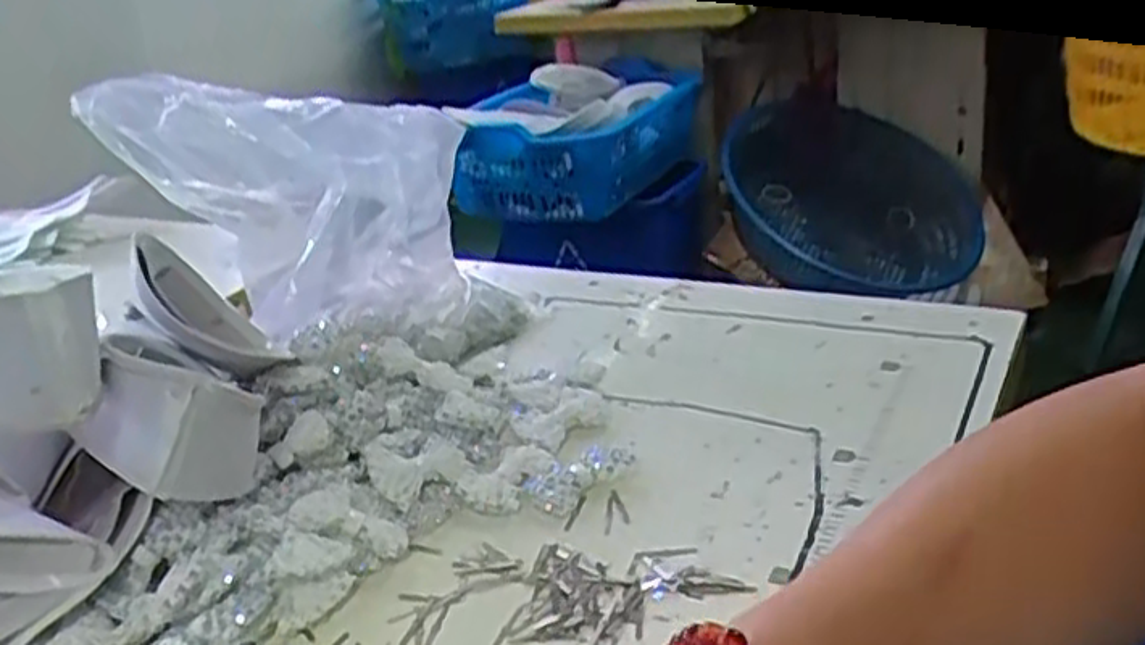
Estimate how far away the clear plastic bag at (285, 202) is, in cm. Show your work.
Edge pixels: (70, 107), (456, 154)
Physical size ≈ 26.2 cm
Size in pixels = √((456 - 70)² + (154 - 107)²) = 389 px
Focal length ≈ 1020 px
Depth = focal length × physical size / size in pixels = 1020 × 26.2 / 389 = 68.7 cm
